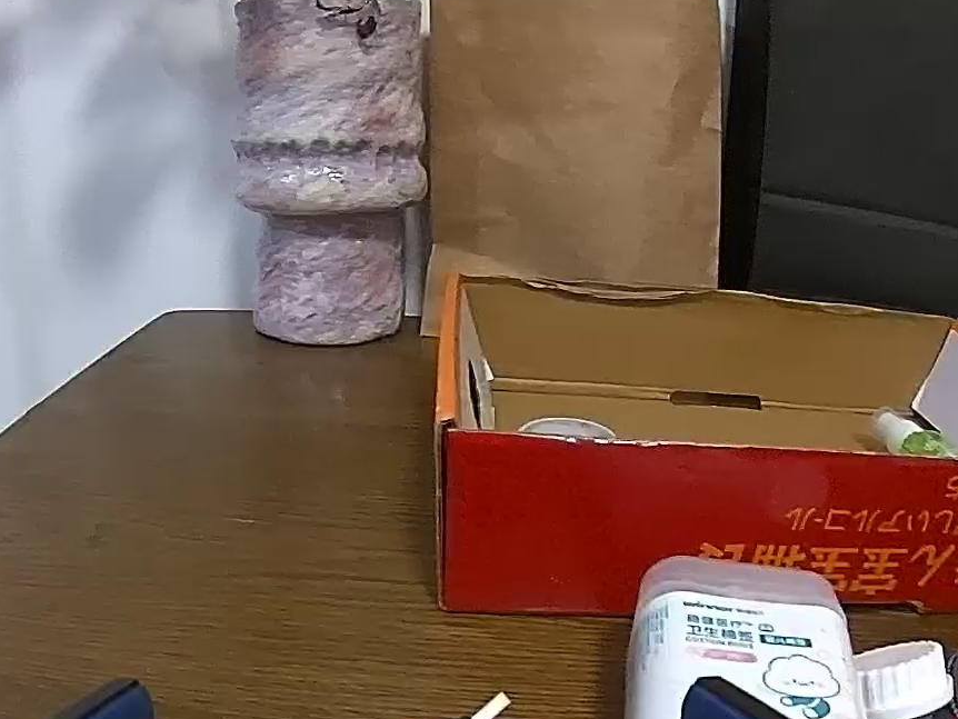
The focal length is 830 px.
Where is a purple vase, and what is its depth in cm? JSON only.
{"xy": [327, 147], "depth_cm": 50.0}
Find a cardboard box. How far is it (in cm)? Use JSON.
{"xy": [735, 403], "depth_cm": 49.5}
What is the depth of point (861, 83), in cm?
44.7
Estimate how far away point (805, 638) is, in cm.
21.1
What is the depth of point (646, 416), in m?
0.47
